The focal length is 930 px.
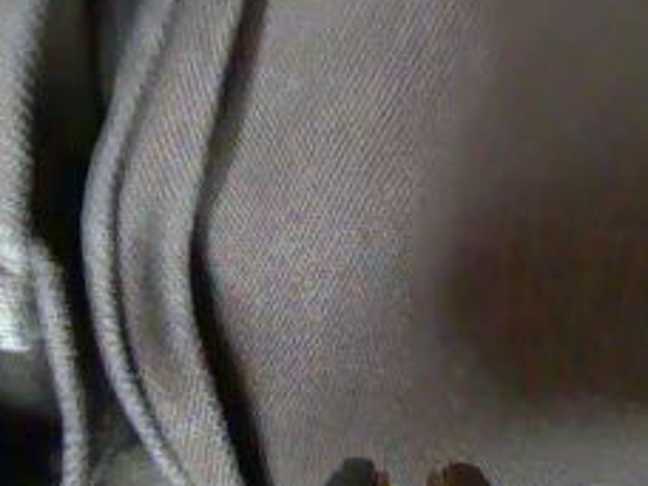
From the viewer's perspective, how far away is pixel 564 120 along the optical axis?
0.115 m

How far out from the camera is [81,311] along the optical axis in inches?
5.14

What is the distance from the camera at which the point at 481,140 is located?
0.385 ft

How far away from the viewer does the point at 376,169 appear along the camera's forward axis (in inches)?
4.71

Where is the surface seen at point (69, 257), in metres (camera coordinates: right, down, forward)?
(-0.034, 0.002, 0.128)

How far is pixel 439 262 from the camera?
12.4 cm

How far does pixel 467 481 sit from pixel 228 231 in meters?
0.053

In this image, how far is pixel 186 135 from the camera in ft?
0.399

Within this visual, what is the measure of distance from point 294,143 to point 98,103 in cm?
2.7

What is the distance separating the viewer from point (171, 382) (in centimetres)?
13.4

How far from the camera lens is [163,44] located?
0.389ft

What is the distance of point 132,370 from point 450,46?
63 mm

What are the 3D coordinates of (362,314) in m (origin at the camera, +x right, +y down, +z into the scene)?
(0.006, 0.010, 0.128)

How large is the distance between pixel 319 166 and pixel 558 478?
0.192ft

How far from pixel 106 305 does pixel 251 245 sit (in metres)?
0.022

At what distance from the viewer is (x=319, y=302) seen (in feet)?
0.420

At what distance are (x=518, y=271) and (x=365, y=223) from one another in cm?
2.2

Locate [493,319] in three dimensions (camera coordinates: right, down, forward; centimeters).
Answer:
(2.3, 1.0, 12.6)
